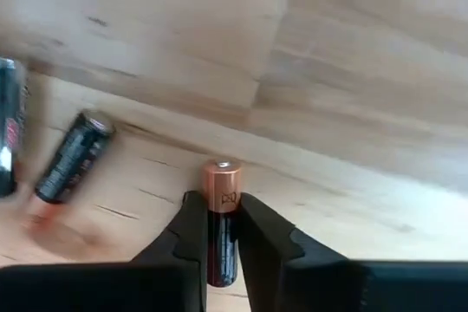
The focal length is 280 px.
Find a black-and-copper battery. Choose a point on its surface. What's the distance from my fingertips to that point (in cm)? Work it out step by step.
Where the fingertips would meet: at (227, 204), depth ≈ 10.9 cm
Black-and-copper battery: at (222, 169), depth ≈ 9.2 cm
Ahead = object depth - fingertip depth = 9.2 - 10.9 = -1.7 cm
Right of the fingertips ≈ -0.3 cm
Down from the fingertips ≈ -1.4 cm
Distance = √(ahead² + right² + down²) = √((-1.7)² + (-0.3)² + (-1.4)²) = 2.2 cm
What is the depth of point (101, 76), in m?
0.087
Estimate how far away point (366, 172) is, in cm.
10.0
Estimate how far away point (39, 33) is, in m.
0.083
